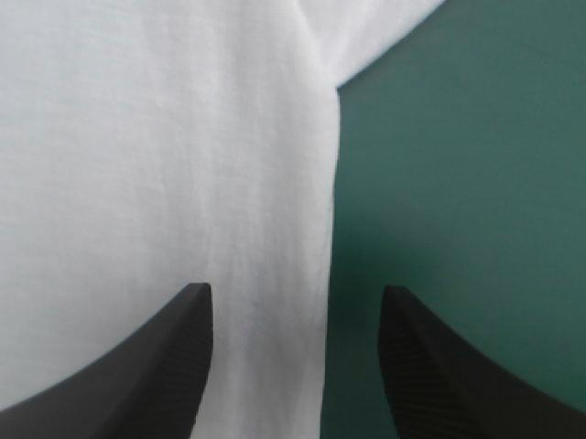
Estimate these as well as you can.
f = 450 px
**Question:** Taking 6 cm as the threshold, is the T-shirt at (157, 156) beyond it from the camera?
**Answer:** yes

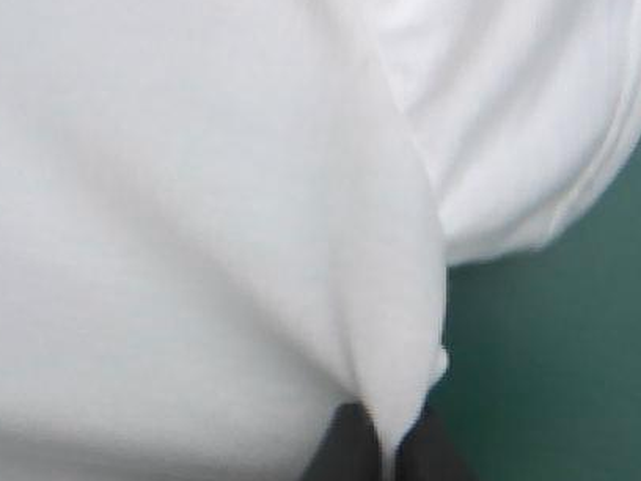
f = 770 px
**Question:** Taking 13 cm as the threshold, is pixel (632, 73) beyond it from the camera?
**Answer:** yes

